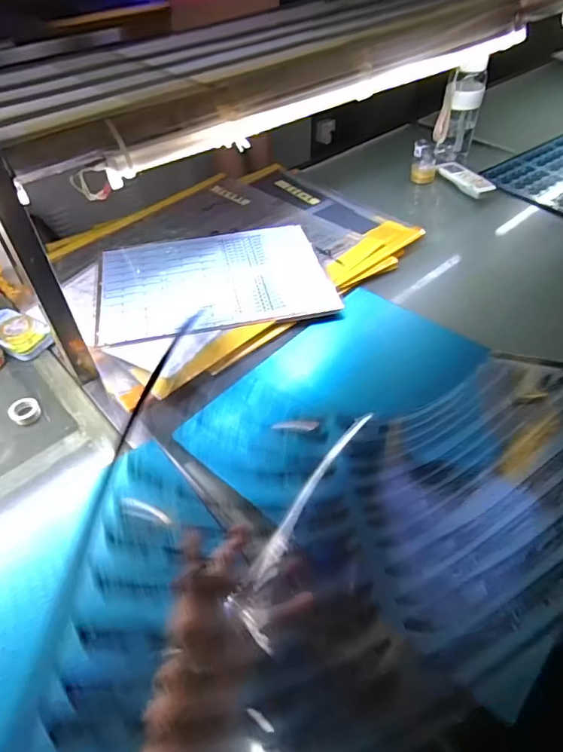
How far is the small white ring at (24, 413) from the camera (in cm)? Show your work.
Edges: (7, 412), (41, 412)
Physical span ~ 4.7 cm
Apparent span = 41 - 7 = 34 px
Focal length ~ 490 px
Distance = focal length * physical span / apparent span = 490 * 4.7 / 34 = 67.7 cm
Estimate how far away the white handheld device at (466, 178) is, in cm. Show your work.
Edges: (438, 165), (488, 193)
Physical span ~ 12.8 cm
Apparent span = sqrt((488 - 438)**2 + (193 - 165)**2) = 57 px
Distance = focal length * physical span / apparent span = 490 * 12.8 / 57 = 110.0 cm
